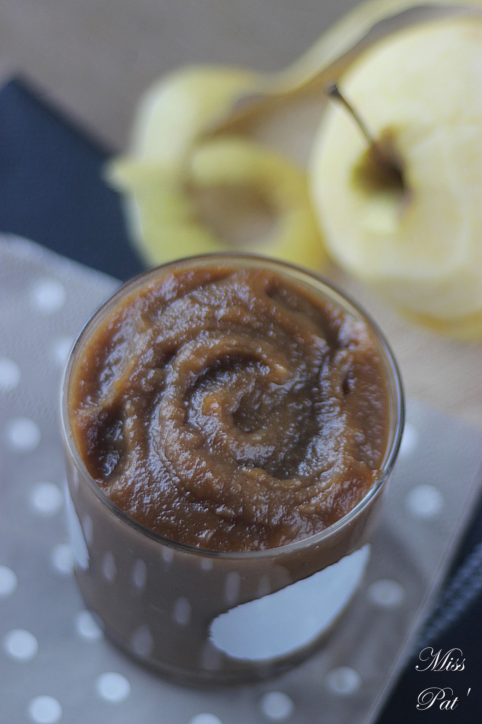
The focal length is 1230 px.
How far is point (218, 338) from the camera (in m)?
0.250
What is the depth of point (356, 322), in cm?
26.1
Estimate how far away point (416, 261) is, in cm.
31.5
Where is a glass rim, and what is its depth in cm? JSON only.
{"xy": [314, 283], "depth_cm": 26.6}
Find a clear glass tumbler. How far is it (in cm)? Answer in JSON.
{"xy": [214, 584], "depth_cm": 23.6}
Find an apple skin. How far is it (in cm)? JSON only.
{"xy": [204, 170], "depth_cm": 34.8}
